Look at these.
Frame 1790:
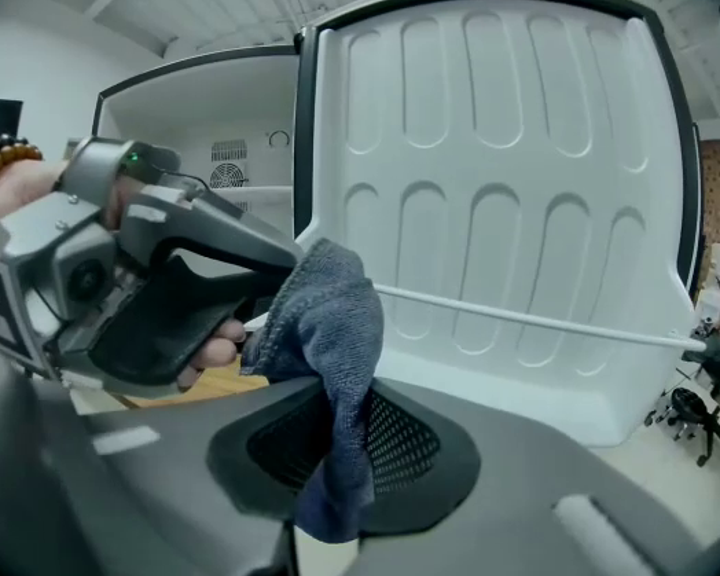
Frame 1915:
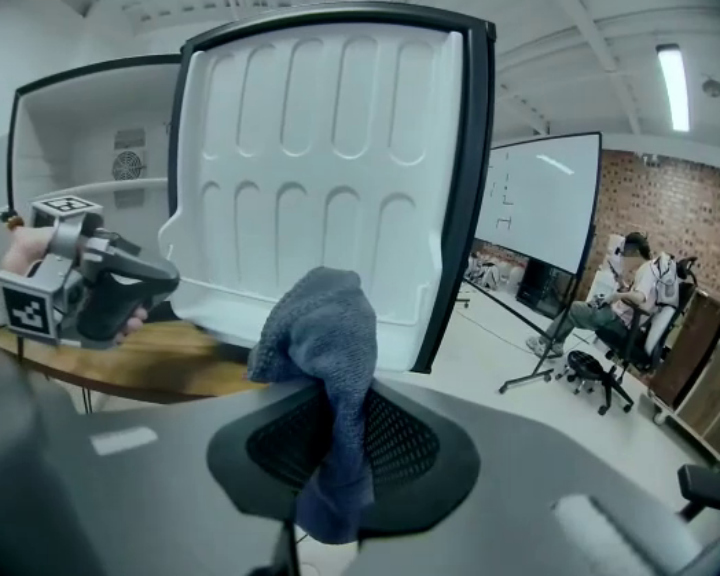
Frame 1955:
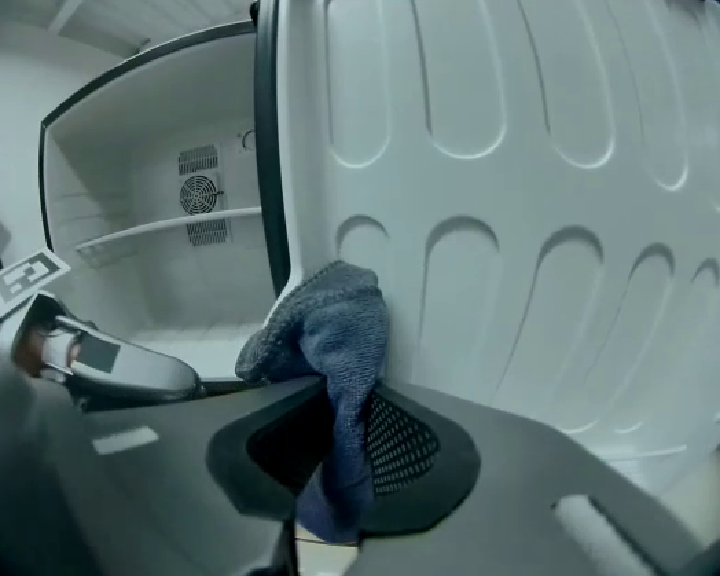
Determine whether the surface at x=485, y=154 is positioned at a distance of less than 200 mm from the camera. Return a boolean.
true
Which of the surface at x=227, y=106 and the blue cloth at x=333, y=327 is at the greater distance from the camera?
the surface at x=227, y=106
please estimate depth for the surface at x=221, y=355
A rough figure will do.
286 mm
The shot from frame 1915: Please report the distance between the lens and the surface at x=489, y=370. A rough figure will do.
1439 mm
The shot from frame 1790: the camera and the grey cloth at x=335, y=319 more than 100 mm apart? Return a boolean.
false
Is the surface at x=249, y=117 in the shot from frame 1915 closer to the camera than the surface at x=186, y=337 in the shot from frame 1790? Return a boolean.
false
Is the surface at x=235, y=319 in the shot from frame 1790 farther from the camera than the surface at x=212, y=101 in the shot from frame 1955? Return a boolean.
false
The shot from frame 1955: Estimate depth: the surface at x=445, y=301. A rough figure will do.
121 mm
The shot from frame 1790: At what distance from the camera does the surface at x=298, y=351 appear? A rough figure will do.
80 mm
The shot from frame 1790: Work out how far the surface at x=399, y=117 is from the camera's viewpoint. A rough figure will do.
153 mm
